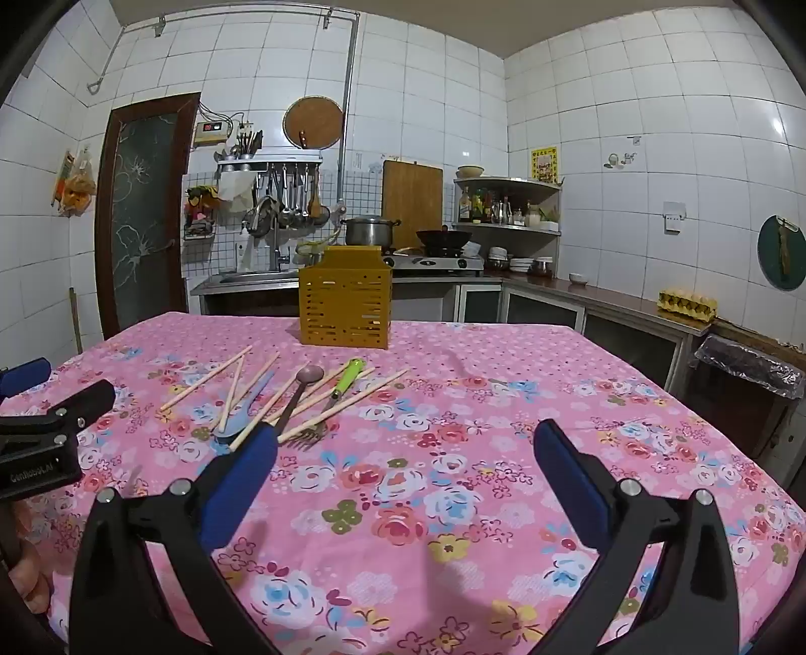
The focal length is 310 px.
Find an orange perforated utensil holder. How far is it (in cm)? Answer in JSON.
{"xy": [345, 294], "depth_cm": 49.7}
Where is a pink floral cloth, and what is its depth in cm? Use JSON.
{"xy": [421, 530], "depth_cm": 17.3}
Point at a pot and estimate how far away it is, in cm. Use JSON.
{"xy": [365, 231], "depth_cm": 148.3}
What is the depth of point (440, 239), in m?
1.647
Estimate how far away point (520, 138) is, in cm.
199.5
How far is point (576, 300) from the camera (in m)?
1.232
